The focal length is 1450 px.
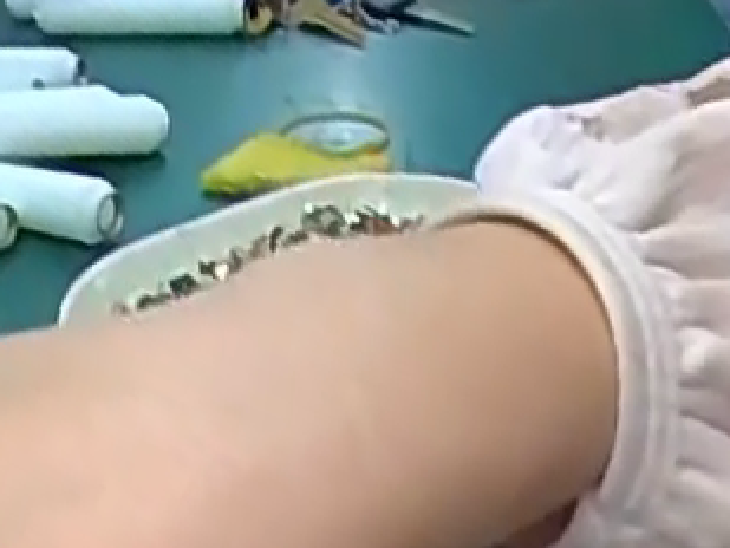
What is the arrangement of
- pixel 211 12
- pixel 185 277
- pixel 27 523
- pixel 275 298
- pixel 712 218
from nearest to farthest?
pixel 27 523, pixel 275 298, pixel 712 218, pixel 185 277, pixel 211 12

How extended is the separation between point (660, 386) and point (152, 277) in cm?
21.9

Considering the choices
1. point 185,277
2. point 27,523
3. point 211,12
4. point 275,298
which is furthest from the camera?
point 211,12

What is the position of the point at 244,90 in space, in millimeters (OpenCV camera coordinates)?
(-51, -77, 612)

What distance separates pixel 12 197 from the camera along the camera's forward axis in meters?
0.45

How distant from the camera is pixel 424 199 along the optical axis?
44.2cm

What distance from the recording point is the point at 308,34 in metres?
0.63

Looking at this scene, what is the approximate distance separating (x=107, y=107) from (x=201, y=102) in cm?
10.3

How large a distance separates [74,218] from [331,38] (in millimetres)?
212

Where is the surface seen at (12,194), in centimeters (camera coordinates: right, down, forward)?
(-10.7, -2.4, 44.8)

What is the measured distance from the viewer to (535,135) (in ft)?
0.84

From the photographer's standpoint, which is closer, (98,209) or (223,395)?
(223,395)

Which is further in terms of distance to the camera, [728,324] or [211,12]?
[211,12]

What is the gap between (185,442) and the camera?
7.07 inches

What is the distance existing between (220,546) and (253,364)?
0.083ft

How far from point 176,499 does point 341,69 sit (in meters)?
0.46

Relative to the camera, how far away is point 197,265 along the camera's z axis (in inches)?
16.29

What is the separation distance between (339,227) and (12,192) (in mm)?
104

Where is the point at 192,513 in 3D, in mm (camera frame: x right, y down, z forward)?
(-21, 29, 175)

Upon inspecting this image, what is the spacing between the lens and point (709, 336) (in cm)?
21.5

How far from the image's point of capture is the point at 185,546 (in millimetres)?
175

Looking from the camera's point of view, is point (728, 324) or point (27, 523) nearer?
point (27, 523)

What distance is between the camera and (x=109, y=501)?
175 millimetres
